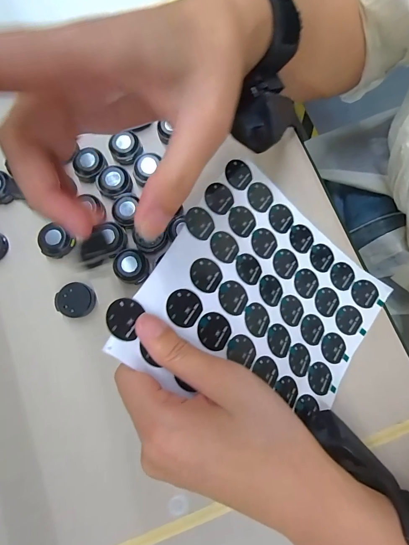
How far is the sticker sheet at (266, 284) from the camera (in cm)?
21.7
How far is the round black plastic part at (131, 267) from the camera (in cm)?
25.8
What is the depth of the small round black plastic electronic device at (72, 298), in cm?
25.4
